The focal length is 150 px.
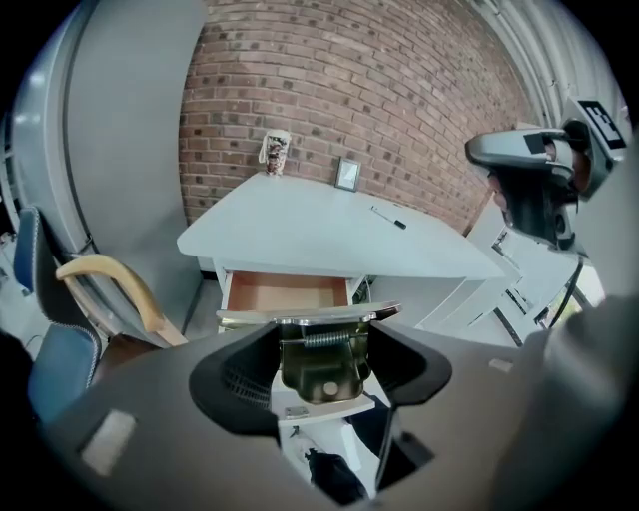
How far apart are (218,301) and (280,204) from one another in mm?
869

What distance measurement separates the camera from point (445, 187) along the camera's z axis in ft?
2.66

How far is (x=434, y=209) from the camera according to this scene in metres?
0.91

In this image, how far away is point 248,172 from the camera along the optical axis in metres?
0.62

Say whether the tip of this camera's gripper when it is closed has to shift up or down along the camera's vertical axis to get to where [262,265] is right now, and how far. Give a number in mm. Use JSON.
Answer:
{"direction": "up", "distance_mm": 34}

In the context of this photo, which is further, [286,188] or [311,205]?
[286,188]

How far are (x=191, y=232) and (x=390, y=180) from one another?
2.916 feet

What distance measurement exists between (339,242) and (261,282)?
26.7 centimetres

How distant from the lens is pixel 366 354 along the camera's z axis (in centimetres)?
9.3

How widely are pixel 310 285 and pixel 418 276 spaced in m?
0.31

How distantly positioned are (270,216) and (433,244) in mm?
502

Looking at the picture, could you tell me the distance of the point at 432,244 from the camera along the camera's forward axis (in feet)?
1.43

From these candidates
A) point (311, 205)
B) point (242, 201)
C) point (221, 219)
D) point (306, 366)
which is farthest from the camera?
point (311, 205)

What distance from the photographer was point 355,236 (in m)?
0.33

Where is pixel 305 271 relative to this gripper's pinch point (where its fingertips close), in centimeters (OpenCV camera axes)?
(-3.4, -2.4, 11.7)

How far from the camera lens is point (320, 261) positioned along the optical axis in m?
0.23

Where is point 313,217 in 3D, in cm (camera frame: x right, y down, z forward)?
(-2.2, -8.4, 34.7)

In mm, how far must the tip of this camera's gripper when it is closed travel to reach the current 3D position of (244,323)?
67

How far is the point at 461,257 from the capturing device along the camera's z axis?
0.43 metres

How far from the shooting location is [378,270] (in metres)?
0.26

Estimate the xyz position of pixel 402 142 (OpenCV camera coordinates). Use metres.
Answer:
(0.415, -0.572, 0.622)

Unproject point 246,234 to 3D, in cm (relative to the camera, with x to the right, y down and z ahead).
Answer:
(-12.4, -3.1, 23.1)

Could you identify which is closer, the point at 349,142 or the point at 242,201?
the point at 242,201

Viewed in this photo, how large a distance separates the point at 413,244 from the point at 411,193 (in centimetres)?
61.7

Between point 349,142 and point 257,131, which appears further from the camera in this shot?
point 349,142

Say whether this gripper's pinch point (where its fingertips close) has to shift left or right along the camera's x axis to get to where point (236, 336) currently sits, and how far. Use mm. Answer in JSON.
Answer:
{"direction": "left", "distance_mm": 53}

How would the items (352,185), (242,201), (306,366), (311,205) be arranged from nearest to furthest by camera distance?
(306,366) → (242,201) → (311,205) → (352,185)
